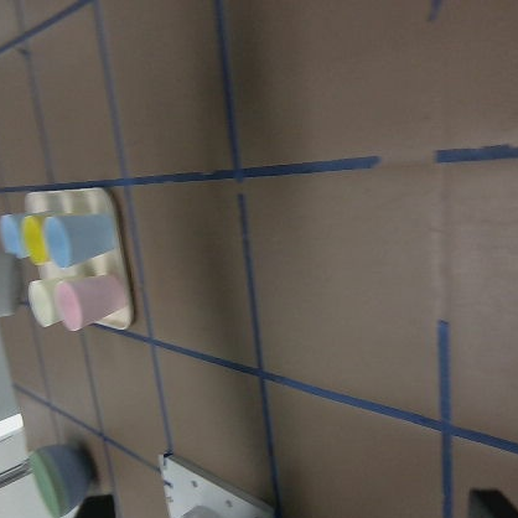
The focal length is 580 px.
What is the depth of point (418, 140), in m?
0.465
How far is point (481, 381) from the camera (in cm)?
48.1
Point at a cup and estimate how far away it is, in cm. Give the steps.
Location: (87, 300)
Opposite edges: (58, 309), (122, 286)
Span in the image = √((122 - 58)² + (309 - 286)²) = 68 px
Physical span ≈ 10.2 cm
Depth = focal length · physical span / span in the image = 580 · 10.2 / 68 = 87.0 cm
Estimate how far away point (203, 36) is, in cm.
61.5
